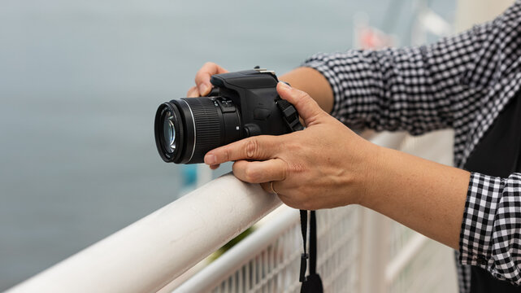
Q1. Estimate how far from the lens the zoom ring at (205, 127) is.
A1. Approximately 86.3 cm

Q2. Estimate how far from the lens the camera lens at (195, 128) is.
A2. Approximately 85.6 cm

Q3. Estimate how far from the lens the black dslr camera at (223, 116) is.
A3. Approximately 87.4 cm

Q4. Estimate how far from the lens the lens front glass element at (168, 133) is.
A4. Approximately 89.9 cm

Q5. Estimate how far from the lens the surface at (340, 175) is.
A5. Approximately 88.3 cm

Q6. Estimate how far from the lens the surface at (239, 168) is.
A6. Approximately 84.6 cm

